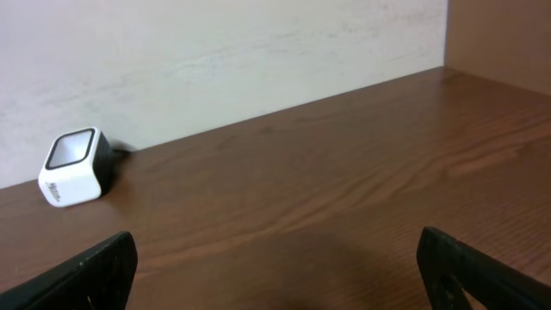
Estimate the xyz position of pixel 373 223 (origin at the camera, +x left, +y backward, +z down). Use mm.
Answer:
(-109, -302, 75)

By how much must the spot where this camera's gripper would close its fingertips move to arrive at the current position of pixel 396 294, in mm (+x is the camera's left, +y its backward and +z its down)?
(-104, -138, 84)

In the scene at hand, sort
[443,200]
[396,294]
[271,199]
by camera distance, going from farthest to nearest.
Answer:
[271,199]
[443,200]
[396,294]

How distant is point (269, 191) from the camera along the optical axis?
0.384 meters

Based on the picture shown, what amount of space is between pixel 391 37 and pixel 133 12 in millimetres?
503

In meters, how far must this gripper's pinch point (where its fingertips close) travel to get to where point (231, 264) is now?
0.219

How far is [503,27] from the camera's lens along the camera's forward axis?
49.4 cm

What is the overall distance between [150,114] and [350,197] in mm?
424

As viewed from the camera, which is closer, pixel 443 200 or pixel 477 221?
pixel 477 221

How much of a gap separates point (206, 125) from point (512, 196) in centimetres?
50.7

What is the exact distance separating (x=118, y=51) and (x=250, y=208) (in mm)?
379

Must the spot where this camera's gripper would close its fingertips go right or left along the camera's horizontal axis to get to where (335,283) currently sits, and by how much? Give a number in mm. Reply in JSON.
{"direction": "right", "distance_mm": 57}

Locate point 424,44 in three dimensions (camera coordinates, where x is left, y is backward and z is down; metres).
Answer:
(-0.335, -0.612, -0.242)

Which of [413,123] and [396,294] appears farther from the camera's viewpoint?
[413,123]

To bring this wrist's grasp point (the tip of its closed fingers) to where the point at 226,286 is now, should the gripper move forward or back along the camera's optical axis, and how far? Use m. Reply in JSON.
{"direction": "forward", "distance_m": 0.178}

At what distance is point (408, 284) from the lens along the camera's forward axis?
0.782 feet

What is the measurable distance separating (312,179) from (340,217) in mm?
81

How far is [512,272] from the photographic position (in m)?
0.063

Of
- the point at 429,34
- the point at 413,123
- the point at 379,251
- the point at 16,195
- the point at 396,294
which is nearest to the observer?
the point at 396,294

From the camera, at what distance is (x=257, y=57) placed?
550 millimetres

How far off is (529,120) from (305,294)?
41.5 cm

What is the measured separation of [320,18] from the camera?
1.772ft

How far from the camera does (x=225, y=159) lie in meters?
0.481

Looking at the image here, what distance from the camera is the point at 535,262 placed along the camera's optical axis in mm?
232

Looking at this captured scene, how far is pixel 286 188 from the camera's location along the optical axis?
1.254 ft

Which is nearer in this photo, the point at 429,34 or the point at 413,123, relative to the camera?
the point at 413,123

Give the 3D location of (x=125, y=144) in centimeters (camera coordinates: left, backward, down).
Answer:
(30.6, -57.5, -2.0)
